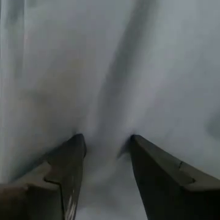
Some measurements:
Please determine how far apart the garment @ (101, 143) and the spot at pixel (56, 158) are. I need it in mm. 38
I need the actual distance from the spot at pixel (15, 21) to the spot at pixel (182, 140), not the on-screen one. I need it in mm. 109
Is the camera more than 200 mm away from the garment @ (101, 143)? no
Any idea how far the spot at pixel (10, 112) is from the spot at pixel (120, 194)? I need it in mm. 75
